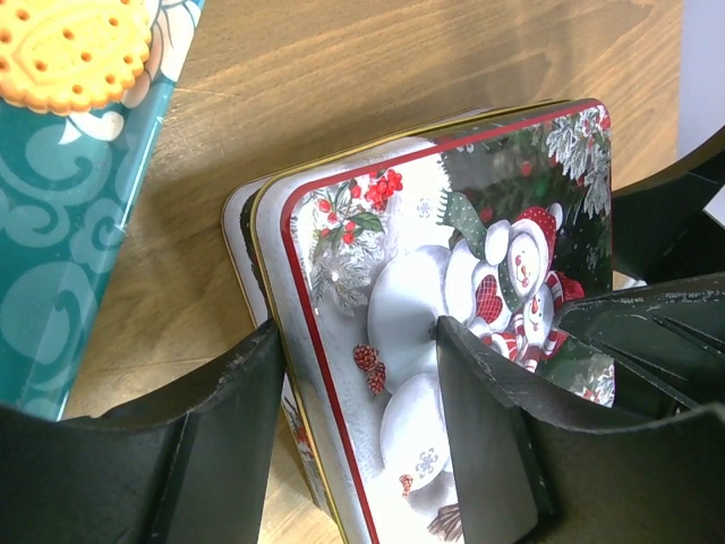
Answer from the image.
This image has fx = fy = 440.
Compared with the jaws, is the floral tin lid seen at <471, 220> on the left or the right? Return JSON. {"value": "right"}
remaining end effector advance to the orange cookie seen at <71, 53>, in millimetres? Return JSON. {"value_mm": 29}
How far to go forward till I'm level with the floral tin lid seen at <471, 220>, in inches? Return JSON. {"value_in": 1.0}
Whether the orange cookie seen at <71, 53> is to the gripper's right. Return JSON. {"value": false}
